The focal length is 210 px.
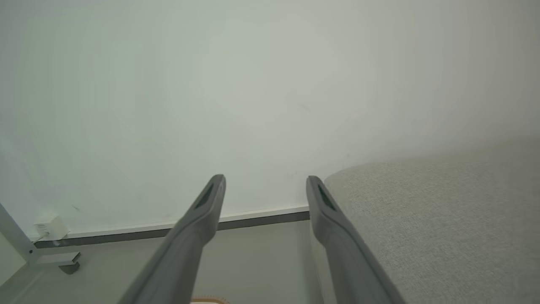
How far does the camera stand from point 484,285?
187 mm

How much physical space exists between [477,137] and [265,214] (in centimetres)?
77.8

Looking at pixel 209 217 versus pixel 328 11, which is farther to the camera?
pixel 328 11

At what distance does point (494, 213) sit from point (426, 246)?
101mm

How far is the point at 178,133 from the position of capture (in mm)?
653

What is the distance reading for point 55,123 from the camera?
631 mm

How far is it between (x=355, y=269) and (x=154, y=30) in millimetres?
693

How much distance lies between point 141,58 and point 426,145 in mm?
922

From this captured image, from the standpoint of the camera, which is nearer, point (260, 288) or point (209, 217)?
point (209, 217)

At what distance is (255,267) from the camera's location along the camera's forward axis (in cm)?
66.3

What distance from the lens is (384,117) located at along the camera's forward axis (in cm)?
63.6

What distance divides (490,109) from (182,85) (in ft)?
3.106

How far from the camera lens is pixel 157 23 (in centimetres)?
51.9

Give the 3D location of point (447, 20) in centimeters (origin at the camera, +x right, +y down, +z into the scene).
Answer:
(46.5, -38.9, 50.4)

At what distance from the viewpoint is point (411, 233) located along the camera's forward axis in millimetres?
264

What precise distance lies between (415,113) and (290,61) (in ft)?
1.381

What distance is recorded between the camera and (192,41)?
54.1 cm

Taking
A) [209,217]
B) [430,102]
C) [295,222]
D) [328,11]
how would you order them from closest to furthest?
1. [209,217]
2. [328,11]
3. [430,102]
4. [295,222]

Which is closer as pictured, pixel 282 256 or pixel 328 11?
pixel 328 11

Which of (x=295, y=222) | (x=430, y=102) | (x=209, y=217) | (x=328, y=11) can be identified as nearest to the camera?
(x=209, y=217)

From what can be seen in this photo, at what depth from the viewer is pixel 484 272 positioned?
0.643 feet

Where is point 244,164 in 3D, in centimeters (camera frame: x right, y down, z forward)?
(-8.8, -1.5, 70.6)

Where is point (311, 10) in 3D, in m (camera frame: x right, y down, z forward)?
(0.107, -0.401, 0.510)
